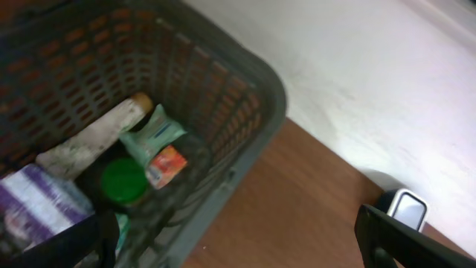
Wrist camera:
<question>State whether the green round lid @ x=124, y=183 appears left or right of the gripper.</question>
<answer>Left</answer>
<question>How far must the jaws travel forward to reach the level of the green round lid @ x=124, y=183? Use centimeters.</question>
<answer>About 22.8 cm</answer>
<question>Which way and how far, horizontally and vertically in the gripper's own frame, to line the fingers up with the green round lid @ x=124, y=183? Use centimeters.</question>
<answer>Left by 17.6 cm, down by 15.9 cm</answer>
